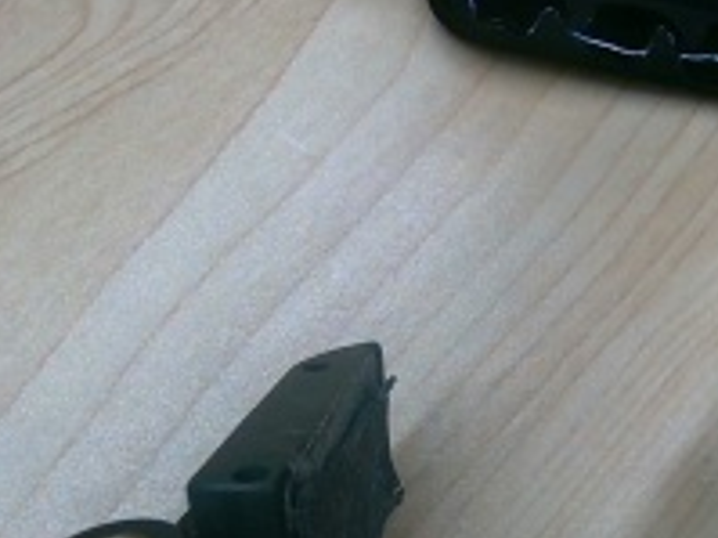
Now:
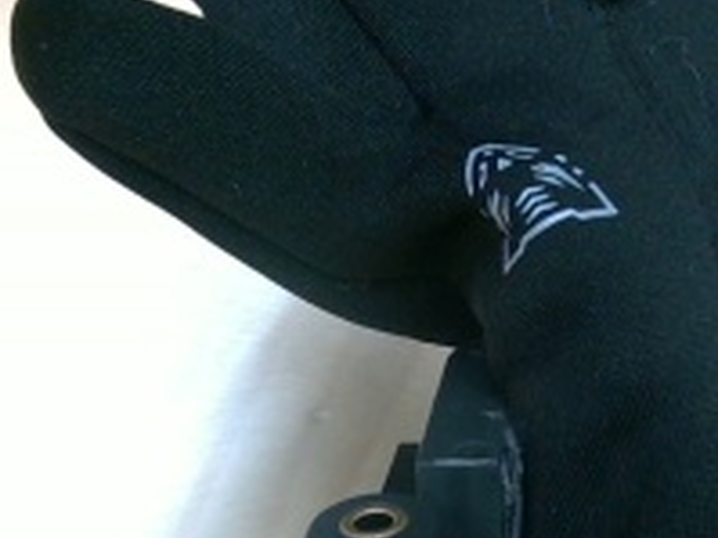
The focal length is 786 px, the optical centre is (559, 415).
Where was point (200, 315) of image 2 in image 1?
out of view
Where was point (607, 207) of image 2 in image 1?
out of view
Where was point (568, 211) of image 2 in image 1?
out of view
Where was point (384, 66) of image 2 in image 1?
out of view
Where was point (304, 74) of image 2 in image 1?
out of view
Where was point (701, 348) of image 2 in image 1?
moved
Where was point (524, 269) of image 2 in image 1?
out of view
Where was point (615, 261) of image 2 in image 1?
out of view
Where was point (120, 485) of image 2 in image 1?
out of view
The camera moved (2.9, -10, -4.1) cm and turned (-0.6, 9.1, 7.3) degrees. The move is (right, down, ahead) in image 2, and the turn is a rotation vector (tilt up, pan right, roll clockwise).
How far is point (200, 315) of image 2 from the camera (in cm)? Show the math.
In image 1: out of view, so can't triangulate
Estimated depth ≈ 18.9 cm
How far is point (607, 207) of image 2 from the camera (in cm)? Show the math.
In image 1: out of view, so can't triangulate
Estimated depth ≈ 9.8 cm
